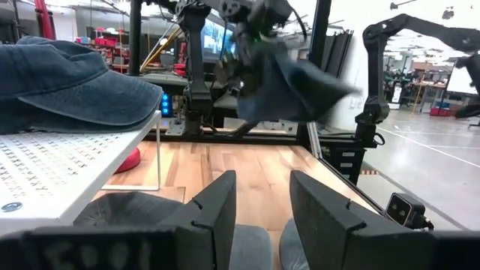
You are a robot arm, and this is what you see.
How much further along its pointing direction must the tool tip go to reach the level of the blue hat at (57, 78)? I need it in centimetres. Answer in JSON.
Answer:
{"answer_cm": 14.2}
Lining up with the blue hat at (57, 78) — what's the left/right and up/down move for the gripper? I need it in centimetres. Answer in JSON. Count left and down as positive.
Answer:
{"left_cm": 19.1, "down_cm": -2.9}
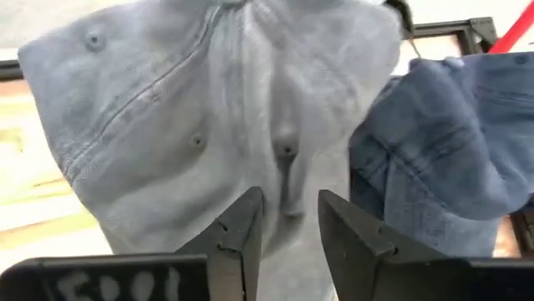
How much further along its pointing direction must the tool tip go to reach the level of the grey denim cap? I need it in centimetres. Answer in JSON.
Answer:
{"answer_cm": 2.9}
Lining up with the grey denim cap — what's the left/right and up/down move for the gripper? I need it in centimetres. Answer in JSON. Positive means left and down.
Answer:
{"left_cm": 4.0, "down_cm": -3.8}
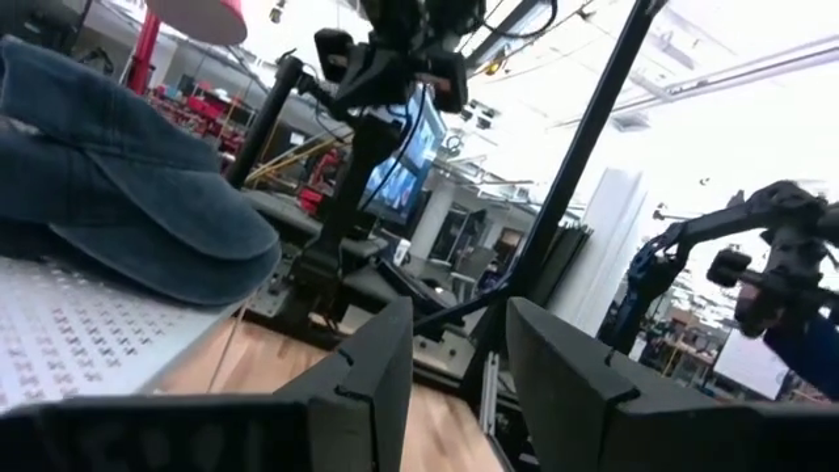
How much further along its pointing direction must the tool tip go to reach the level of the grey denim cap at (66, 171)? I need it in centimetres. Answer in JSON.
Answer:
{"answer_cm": 13.2}
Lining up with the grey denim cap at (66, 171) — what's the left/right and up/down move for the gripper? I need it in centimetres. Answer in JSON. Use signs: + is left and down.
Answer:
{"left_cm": 20.7, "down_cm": -1.2}
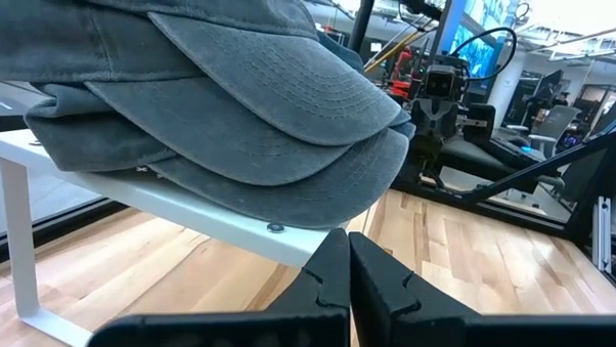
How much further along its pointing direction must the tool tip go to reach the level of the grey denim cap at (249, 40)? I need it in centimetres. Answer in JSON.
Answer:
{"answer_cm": 10.5}
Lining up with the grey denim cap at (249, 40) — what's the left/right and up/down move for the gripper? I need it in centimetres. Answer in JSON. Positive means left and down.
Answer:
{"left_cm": 5.1, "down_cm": -6.9}
